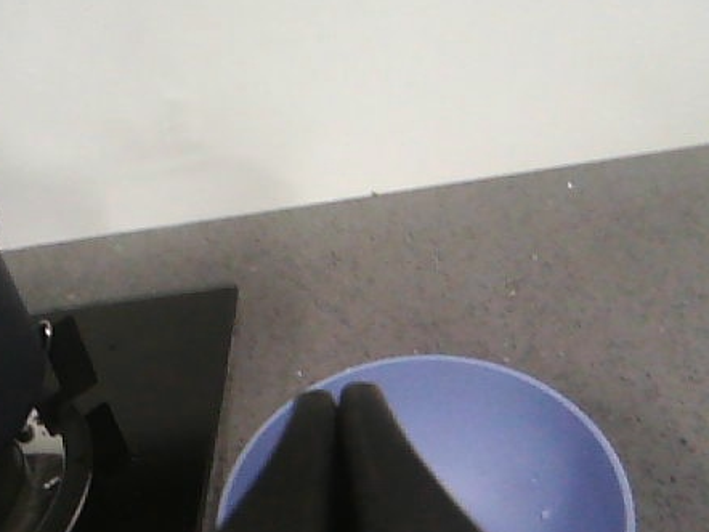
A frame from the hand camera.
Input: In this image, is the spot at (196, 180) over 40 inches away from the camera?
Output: no
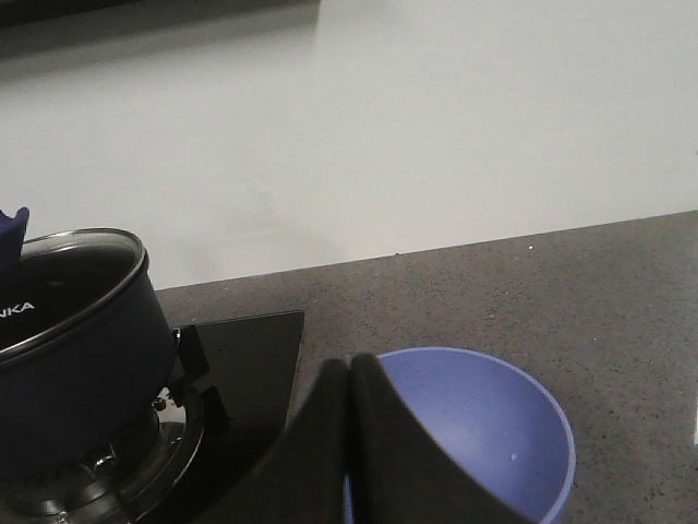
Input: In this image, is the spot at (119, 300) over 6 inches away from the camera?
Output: yes
